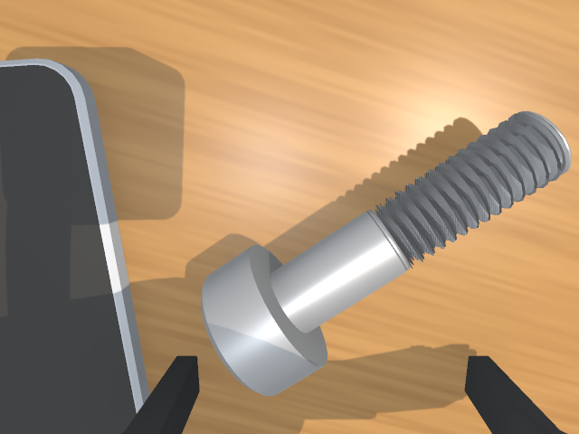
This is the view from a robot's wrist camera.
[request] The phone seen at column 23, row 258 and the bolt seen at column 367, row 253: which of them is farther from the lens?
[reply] The phone, by depth.
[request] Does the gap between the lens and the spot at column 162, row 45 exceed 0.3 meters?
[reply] No.
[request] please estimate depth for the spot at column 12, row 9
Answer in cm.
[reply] 10.2 centimeters from the camera.
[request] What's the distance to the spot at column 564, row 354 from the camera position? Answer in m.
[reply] I'd say 0.119 meters.
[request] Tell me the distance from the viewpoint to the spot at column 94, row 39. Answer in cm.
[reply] Depth: 10.3 centimeters.
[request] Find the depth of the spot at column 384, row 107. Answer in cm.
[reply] Around 10.4 centimeters.
